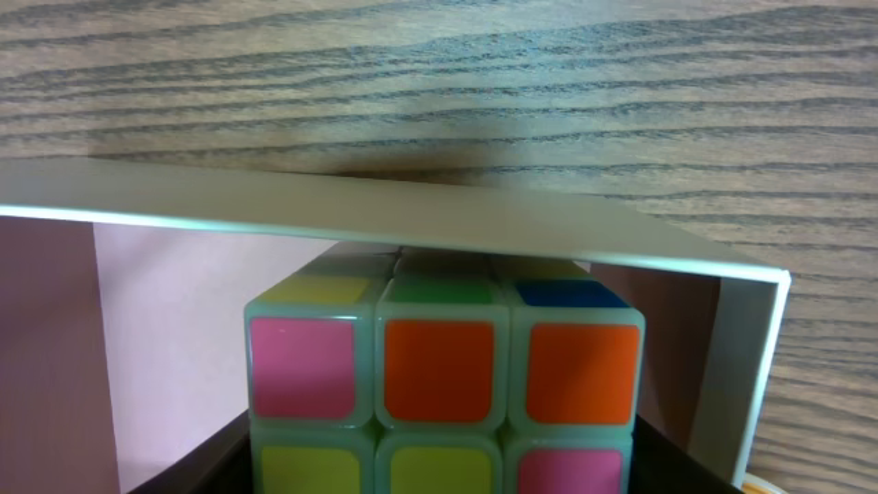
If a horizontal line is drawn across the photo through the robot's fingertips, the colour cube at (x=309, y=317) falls above it.
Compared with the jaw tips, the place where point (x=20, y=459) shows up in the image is lower.
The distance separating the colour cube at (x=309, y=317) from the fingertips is 0.045 m.
